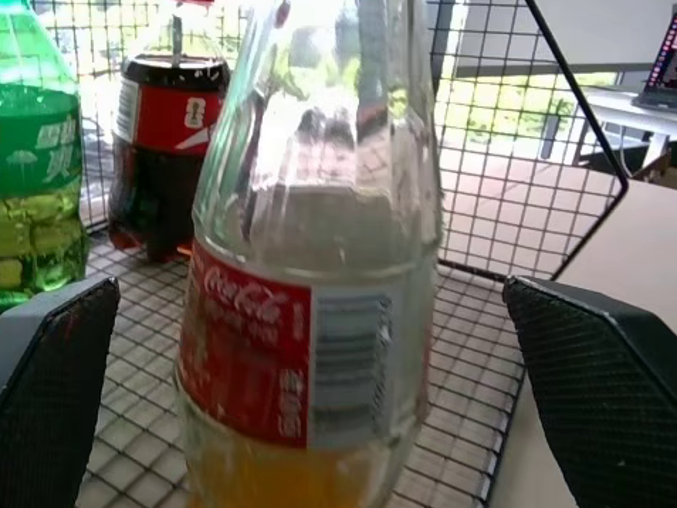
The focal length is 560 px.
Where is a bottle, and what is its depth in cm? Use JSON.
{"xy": [301, 372], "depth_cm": 10.0}
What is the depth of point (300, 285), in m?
0.10
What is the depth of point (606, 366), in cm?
7.2
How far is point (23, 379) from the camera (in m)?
0.06
